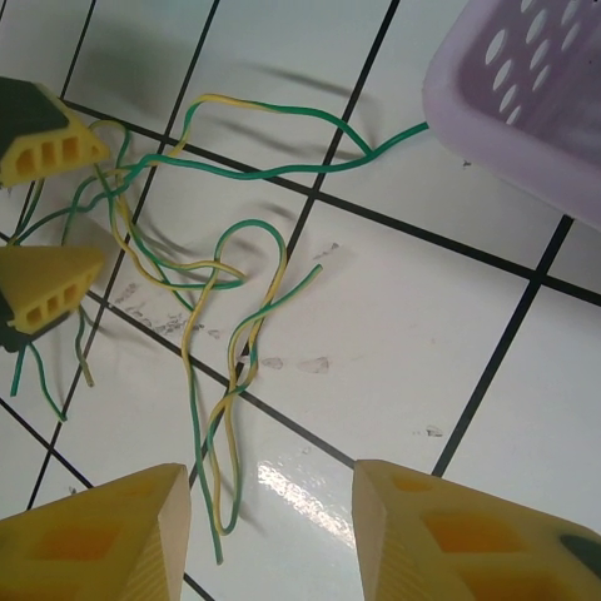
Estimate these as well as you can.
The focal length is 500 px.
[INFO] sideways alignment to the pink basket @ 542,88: Right 92 mm.
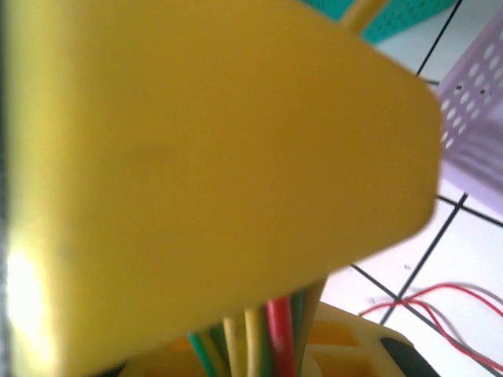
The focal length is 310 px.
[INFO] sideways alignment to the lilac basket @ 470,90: Right 165 mm.
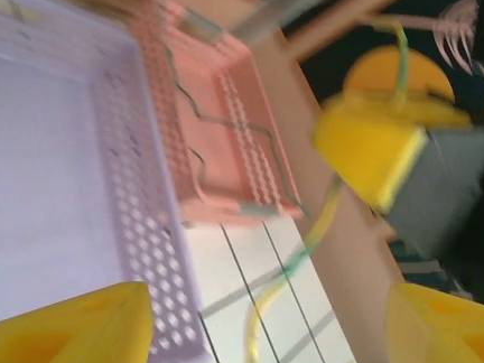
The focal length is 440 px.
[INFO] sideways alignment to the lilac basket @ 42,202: Left 197 mm.
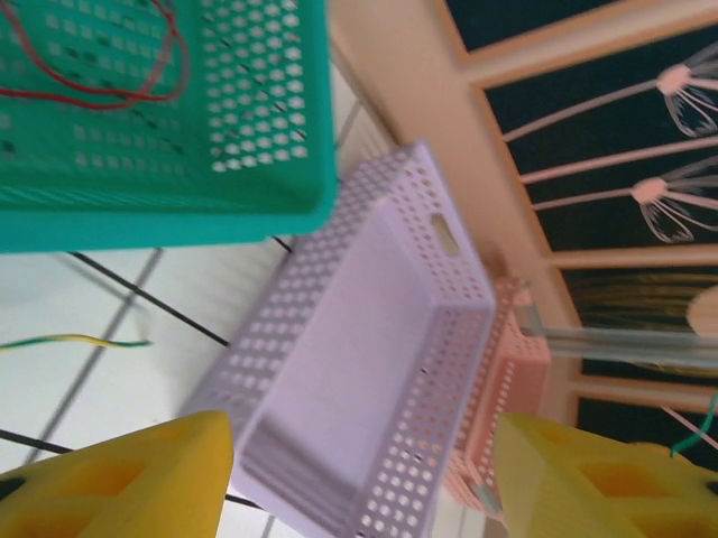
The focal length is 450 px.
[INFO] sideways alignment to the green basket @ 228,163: Left 94 mm.
